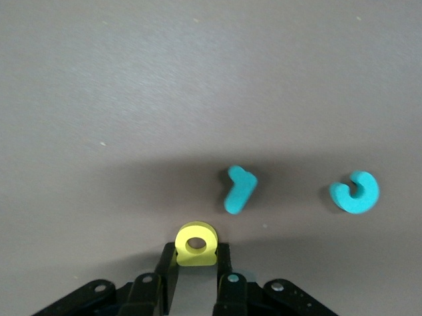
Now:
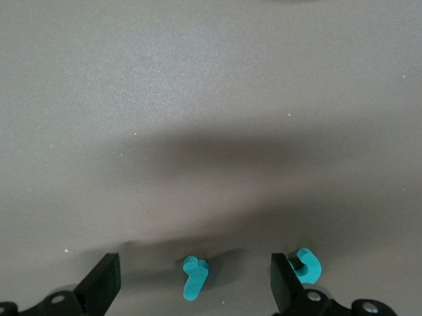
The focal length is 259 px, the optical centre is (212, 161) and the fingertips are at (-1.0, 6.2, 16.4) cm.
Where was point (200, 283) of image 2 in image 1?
[245, 194]
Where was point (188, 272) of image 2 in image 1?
[233, 178]
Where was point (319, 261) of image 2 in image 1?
[377, 184]
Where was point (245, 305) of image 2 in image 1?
[288, 233]
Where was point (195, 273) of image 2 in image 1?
[242, 180]
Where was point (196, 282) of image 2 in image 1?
[242, 192]
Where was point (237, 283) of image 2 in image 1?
[283, 206]
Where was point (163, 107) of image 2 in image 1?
out of view
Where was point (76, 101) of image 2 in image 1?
out of view
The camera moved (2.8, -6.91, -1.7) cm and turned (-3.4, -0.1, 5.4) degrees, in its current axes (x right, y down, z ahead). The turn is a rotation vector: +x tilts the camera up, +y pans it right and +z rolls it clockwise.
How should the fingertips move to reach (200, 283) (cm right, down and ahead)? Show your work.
Same point in image 1: (245, 194)
Lens distortion: small
With the camera's turn undone = (245, 194) rotated by (3.4, 0.1, -5.4) degrees = (248, 175)
Disparity in y = 175 - 283 = -108 px
Pixels from centre = 175 - 161 = 14 px
Depth = (focal length * move down - pixels from centre * move ahead) / disparity = (259 * (-6.91) - 14 * (-1.7)) / (-108) = (-1789.69 - (-23.8)) / (-108) = -1765.89 / (-108) = 16.4 cm
Right of the camera = (x - centre x) * depth / focal length = (200 - 212) * 16.4 / 259 = -0.8 cm
Down from the camera = (y - centre y) * depth / focal length = (283 - 161) * 16.4 / 259 = 7.7 cm
Offset = (right, down, depth) - fingertips = (-0.8, 7.7, 16.4) - (-1.0, 6.2, 16.4) = (0.2, 1.5, 0.0) cm
Between the fingers? maybe
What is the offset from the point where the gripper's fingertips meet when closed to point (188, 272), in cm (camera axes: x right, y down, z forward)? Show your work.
Same point in image 1: (233, 178)
Lens distortion: small
With the camera's turn undone = (233, 178) rotated by (3.4, 0.1, -5.4) degrees = (234, 161)
Disparity in y = 161 - 272 = -111 px
Pixels from centre = 161 - 161 = 0 px
Depth = (focal length * move down - pixels from centre * move ahead) / disparity = (259 * (-6.91) - 0 * (-1.7)) / (-111) = (-1789.69 - 0) / (-111) = -1789.69 / (-111) = 16.1 cm
Right of the camera = (x - centre x) * depth / focal length = (188 - 212) * 16.1 / 259 = -1.5 cm
Down from the camera = (y - centre y) * depth / focal length = (272 - 161) * 16.1 / 259 = 6.9 cm
Offset = (right, down, depth) - fingertips = (-1.5, 6.9, 16.1) - (-1.0, 6.2, 16.4) = (-0.5, 0.7, -0.3) cm
Between the fingers? yes
